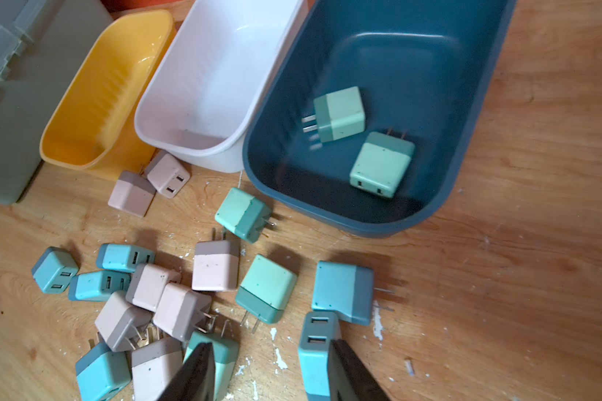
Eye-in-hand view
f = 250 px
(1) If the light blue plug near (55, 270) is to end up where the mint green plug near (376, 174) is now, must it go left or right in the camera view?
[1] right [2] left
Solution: 1
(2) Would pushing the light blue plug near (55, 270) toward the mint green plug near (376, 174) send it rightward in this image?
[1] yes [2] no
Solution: 1
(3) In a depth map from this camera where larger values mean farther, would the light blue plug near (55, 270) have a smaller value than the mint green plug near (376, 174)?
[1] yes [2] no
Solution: 2
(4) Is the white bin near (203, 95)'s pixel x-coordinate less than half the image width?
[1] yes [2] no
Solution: 1
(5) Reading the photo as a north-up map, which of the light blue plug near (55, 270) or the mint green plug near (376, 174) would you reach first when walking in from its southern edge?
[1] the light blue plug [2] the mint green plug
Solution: 1
